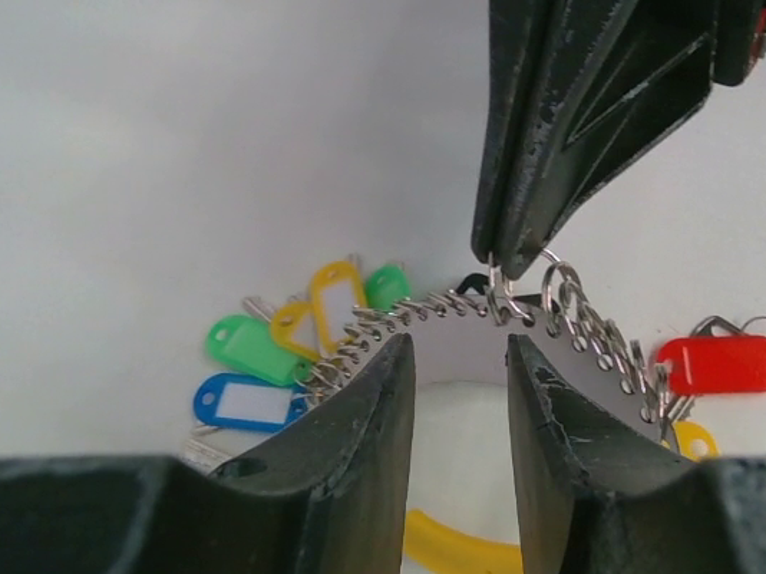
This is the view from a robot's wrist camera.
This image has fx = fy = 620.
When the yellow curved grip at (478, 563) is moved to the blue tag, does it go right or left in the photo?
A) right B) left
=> B
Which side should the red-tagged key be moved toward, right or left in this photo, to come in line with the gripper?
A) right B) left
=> B
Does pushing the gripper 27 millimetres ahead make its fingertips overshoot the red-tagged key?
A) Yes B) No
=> B
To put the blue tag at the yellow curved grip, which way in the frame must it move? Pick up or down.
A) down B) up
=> A
